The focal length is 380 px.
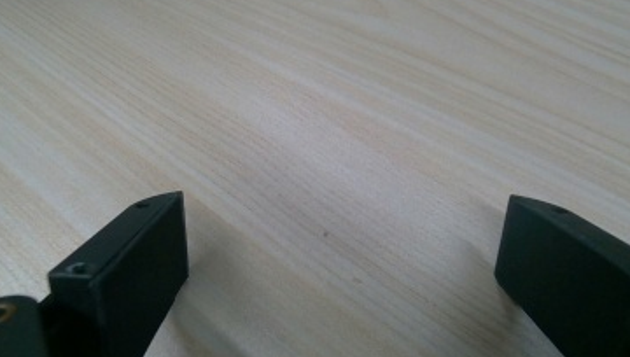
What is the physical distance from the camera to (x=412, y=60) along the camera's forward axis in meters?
0.142

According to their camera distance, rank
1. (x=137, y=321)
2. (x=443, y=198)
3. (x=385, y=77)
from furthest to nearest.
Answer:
(x=385, y=77) → (x=443, y=198) → (x=137, y=321)

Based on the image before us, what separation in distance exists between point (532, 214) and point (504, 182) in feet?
0.140

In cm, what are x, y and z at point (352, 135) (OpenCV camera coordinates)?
(1.2, -1.4, 12.5)

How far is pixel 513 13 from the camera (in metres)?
0.156

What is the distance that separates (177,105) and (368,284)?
86mm

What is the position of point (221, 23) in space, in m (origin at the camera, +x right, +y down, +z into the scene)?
(-0.037, -0.061, 0.149)

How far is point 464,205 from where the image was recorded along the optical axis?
11.4cm

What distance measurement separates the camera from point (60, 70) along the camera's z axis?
136 mm

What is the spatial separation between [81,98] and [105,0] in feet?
0.173

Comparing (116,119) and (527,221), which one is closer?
(527,221)

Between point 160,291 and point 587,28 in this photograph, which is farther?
point 587,28

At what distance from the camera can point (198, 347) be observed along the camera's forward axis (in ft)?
0.306

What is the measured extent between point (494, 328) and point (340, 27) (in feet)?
0.382

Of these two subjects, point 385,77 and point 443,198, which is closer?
point 443,198

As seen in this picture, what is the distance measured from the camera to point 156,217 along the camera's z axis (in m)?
0.072

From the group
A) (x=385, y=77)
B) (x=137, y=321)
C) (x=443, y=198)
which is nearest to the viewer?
(x=137, y=321)

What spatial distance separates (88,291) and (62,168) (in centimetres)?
7.9

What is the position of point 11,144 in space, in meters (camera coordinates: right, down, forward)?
(-0.099, -0.011, 0.120)

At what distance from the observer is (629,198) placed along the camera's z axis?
0.117m

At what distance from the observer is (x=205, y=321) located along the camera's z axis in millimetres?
96

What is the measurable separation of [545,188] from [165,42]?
5.55 inches

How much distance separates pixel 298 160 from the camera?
0.120 metres
